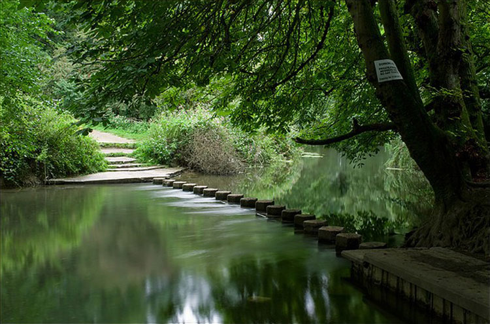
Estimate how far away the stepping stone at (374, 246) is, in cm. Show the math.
Opposite edges: (359, 246), (386, 244)
Actual size ≈ 38.7 cm
Apparent size = √((386 − 359)² + (246 − 244)²) = 27 px
Focal length ≈ 450 px
Distance from the camera = focal length × actual size ÷ apparent size = 450 × 38.7 ÷ 27 = 645.0 cm
